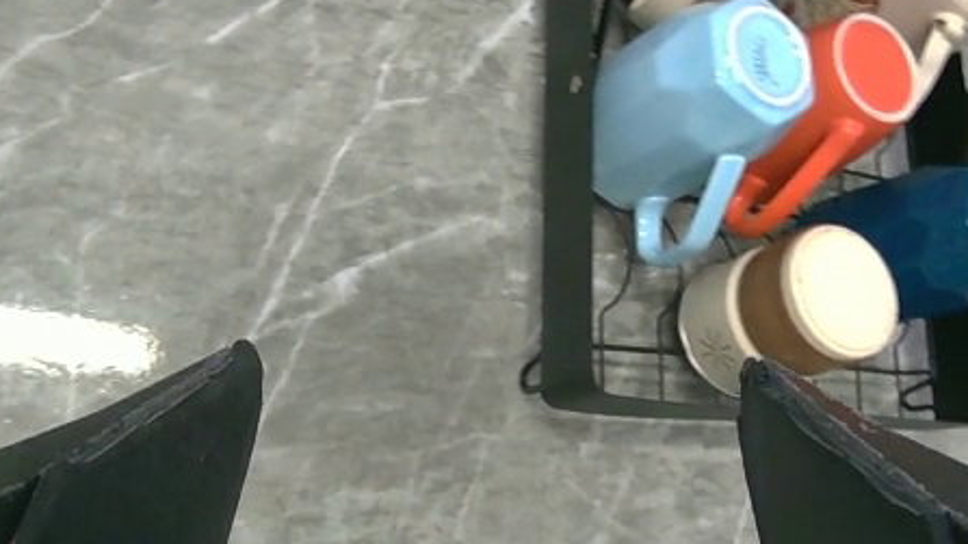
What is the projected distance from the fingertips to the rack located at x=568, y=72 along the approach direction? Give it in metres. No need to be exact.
About 0.27 meters
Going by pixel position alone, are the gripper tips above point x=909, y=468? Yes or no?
Yes
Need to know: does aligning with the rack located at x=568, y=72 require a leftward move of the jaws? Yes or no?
No
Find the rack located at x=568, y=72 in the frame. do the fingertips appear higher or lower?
Lower
